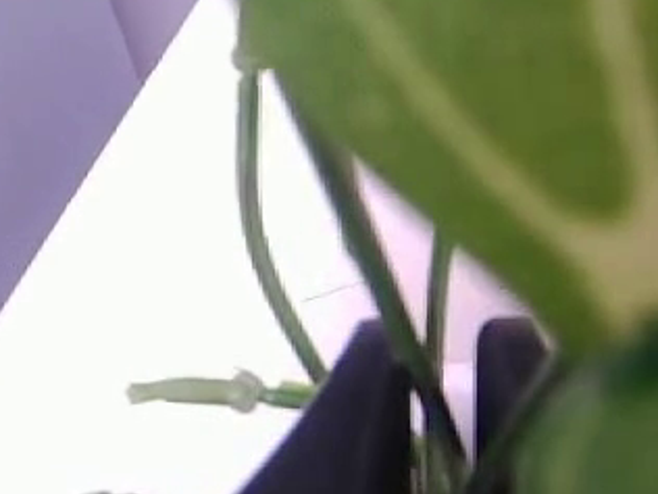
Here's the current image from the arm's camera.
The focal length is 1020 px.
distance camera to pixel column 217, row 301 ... 0.427 metres.
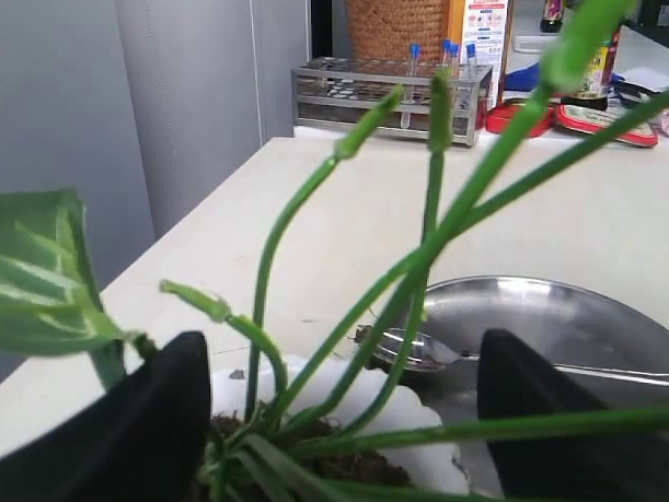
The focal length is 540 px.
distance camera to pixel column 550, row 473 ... 0.085 metres.
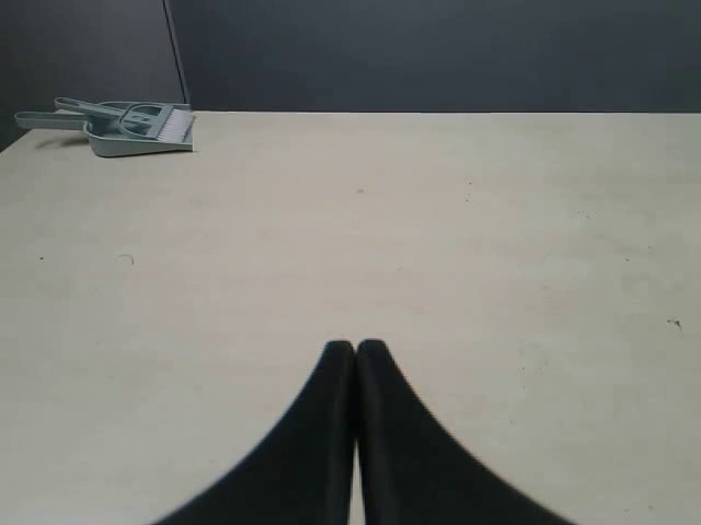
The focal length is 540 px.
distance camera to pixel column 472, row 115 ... 0.651 metres.
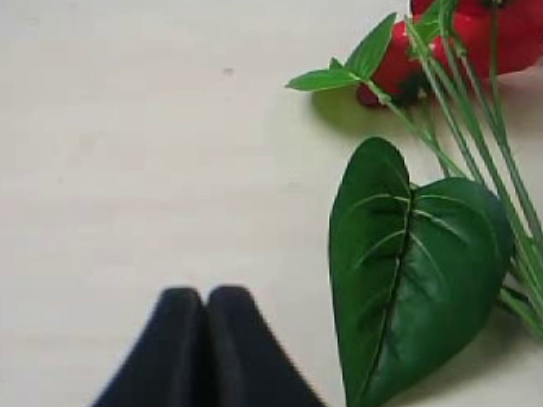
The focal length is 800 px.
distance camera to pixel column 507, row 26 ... 0.456 metres.
